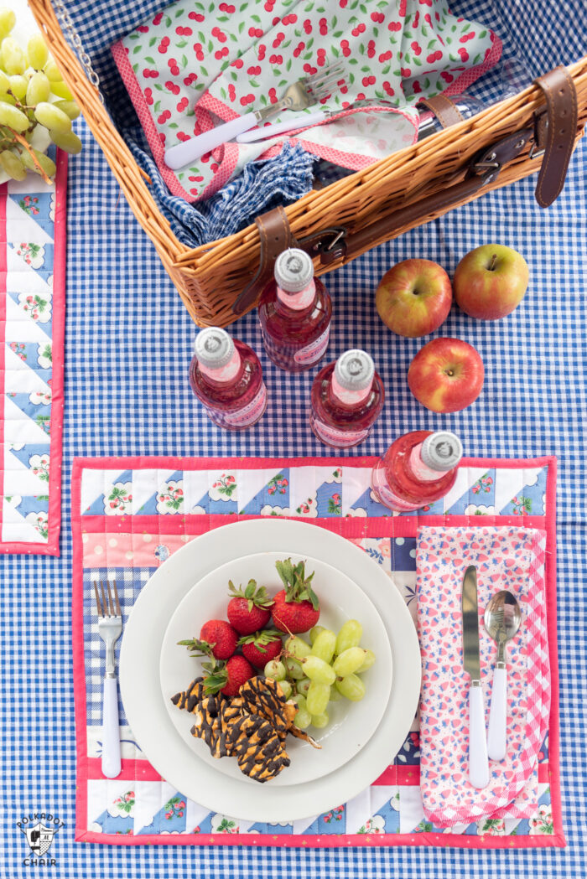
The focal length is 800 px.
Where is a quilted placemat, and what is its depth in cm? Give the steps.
Position in the image: (325, 499)
Opposite edges: (75, 605), (554, 668)
Apparent span = √((554 - 75)² + (668 - 605)²) = 483 px
Real span ≈ 46.2 cm
Distance = focal length · real span / apparent span = 800 · 46.2 / 483 = 76.5 cm
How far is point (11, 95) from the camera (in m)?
0.705
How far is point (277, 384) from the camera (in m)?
0.771
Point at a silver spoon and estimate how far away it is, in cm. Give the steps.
Position in the image: (501, 634)
Opposite edges: (496, 759), (502, 589)
Apparent span = √((502 - 496)² + (759 - 589)²) = 170 px
Real span ≈ 16.1 cm
Distance = focal length · real span / apparent span = 800 · 16.1 / 170 = 75.8 cm
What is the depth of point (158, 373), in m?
0.775
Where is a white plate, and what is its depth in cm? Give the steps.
Position in the image: (159, 718)
Opposite edges: (220, 528), (302, 815)
Apparent span = √((302 - 220)² + (815 - 528)²) = 298 px
Real span ≈ 27.0 cm
Distance = focal length · real span / apparent span = 800 · 27.0 / 298 = 72.5 cm
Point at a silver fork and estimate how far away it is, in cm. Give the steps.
Position in the image: (110, 677)
Opposite edges: (106, 580), (111, 777)
Apparent span = √((111 - 106)² + (777 - 580)²) = 197 px
Real span ≈ 18.4 cm
Distance = focal length · real span / apparent span = 800 · 18.4 / 197 = 74.7 cm
